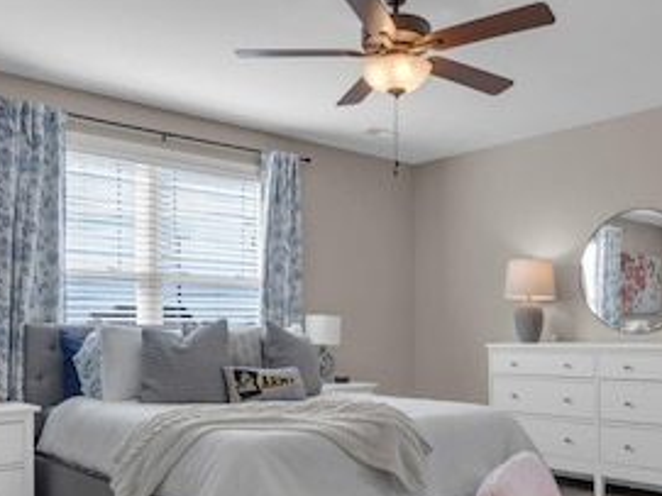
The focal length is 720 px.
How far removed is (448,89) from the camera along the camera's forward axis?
4591 mm

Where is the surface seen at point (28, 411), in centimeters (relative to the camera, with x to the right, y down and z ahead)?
(-158, 87, 376)

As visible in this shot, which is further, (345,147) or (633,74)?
(345,147)

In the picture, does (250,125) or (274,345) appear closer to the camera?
(274,345)

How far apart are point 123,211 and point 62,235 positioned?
50cm

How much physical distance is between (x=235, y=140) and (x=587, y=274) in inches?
108

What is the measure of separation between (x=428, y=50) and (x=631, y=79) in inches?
76.9

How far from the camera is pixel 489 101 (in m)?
4.83

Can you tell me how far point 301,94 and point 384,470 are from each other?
2690 millimetres

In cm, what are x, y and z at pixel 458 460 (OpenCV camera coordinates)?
(57, 95, 311)

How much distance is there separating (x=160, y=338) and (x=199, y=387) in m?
0.35

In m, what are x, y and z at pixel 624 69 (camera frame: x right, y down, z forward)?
(1.69, -1.00, 4.26)

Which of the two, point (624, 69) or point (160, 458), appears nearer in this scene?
point (160, 458)

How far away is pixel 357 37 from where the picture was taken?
153 inches

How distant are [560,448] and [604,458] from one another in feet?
1.07

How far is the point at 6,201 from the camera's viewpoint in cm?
428

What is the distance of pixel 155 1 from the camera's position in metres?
3.52

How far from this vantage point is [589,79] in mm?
4426

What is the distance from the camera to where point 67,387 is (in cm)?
425

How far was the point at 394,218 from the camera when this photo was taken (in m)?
6.45

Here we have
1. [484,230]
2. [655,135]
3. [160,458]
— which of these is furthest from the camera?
[484,230]

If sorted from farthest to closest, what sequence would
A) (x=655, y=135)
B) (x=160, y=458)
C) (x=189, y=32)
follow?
(x=655, y=135), (x=189, y=32), (x=160, y=458)

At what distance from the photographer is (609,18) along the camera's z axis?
11.8 ft
